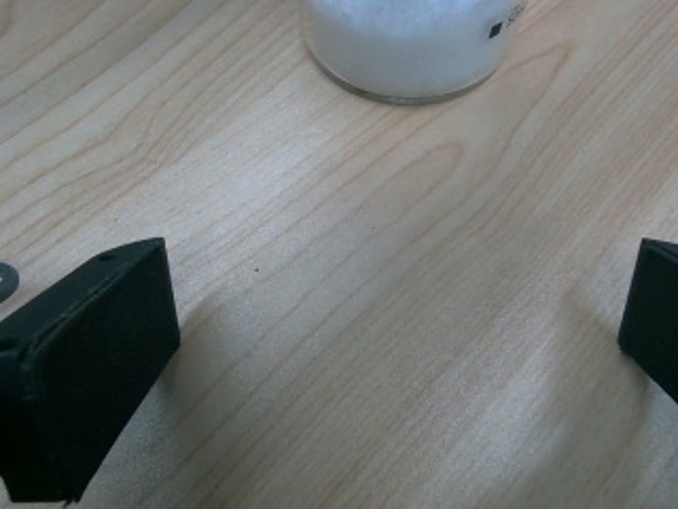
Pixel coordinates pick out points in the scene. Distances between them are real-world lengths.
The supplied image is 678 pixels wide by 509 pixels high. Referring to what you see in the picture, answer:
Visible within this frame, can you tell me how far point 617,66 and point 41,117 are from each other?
156 millimetres

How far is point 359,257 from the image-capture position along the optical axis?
10.1cm

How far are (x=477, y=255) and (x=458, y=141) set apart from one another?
1.24 inches

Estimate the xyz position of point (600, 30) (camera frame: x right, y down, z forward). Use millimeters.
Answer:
(76, -65, 128)

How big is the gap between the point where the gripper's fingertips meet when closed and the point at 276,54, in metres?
0.07

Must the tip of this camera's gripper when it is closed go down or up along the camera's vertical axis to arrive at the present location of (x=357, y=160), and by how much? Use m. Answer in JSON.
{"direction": "up", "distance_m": 0.031}

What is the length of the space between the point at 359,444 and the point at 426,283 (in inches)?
1.39

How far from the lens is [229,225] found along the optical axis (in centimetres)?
10.7

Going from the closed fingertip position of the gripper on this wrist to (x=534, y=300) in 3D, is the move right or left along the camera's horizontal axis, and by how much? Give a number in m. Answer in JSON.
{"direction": "right", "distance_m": 0.027}

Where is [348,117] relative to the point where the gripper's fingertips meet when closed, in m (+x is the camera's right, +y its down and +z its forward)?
(-0.012, -0.043, 0.006)

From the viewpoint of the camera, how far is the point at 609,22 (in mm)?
130

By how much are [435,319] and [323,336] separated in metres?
0.02

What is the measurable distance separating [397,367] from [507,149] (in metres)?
0.06

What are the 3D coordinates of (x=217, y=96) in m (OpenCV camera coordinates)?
(-0.032, -0.042, 0.125)

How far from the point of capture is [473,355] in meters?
0.09

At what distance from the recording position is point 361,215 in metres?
0.11

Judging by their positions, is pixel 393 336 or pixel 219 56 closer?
pixel 393 336

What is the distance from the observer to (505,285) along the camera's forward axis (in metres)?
0.10

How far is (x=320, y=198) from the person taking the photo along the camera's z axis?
10.8 centimetres

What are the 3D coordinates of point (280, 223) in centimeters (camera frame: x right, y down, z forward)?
(-1.3, -0.7, 10.6)

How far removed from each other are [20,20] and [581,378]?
182mm

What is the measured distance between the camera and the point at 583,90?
0.390 feet

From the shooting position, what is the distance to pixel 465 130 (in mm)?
115

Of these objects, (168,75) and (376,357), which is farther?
(168,75)
